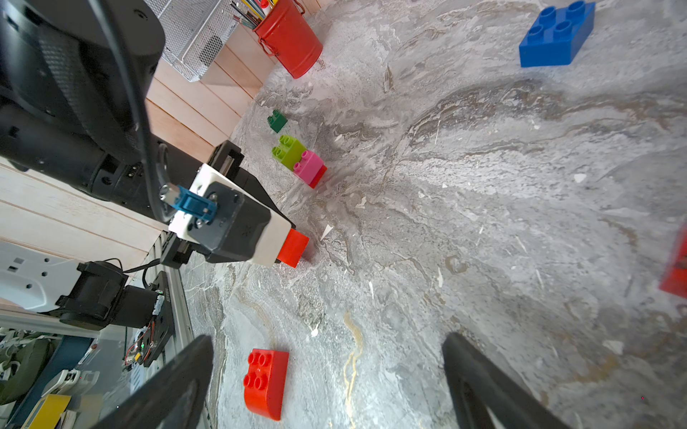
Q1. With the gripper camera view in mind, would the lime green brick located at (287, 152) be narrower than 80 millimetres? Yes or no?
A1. Yes.

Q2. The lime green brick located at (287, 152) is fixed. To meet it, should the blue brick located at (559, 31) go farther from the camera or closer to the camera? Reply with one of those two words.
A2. Farther.

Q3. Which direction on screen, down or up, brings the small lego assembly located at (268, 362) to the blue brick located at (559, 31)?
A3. Up.

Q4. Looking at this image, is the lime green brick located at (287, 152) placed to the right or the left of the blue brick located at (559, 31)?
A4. Left.

